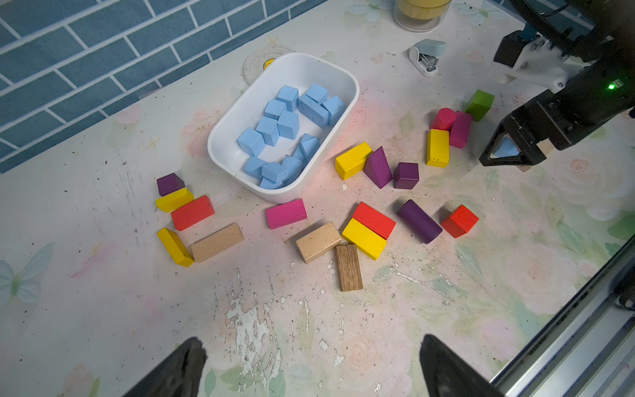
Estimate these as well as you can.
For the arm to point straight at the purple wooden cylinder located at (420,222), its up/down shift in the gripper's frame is 0.065 metres down.
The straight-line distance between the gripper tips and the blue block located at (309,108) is 0.366 metres.
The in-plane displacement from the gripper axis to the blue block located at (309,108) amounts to 0.001 metres left and 0.065 metres up.
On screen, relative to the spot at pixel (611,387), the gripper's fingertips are higher.
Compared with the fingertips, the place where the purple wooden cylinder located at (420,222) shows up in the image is higher.
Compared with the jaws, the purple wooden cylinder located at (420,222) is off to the right.
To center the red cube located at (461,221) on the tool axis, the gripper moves 0.212 metres right and 0.062 metres down.
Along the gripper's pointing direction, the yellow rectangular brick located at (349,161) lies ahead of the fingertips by 0.285 metres.
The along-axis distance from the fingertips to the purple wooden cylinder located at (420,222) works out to 0.210 metres.
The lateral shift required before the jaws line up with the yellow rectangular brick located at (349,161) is 0.062 metres right.
